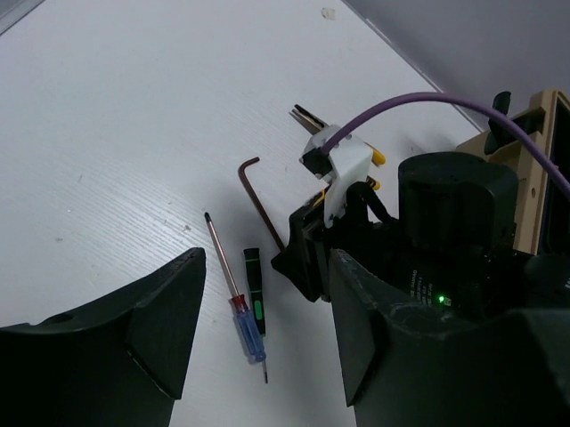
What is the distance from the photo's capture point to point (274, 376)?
0.39 m

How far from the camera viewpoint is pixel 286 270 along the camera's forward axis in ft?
1.25

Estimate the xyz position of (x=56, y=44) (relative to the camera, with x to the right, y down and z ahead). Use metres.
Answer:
(-0.233, -0.182, 0.363)

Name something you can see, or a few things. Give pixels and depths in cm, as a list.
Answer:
- screwdrivers (240, 310): 37.6 cm

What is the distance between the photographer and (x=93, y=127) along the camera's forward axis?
359mm

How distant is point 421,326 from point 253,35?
0.51 metres

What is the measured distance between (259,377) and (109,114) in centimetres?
32.6

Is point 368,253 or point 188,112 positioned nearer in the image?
point 368,253

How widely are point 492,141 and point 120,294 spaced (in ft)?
1.81

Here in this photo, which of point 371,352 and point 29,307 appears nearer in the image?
point 371,352

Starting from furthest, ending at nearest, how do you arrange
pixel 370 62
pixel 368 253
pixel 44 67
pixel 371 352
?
1. pixel 370 62
2. pixel 44 67
3. pixel 368 253
4. pixel 371 352

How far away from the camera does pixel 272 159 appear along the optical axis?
0.45m

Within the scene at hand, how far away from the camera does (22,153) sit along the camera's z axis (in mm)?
325

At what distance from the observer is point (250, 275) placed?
38.9cm

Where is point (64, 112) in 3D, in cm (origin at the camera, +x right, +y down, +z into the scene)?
(-21.6, -10.6, 35.0)

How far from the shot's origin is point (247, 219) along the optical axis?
0.41 m

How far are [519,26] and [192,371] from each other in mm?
691

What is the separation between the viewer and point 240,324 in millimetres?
374
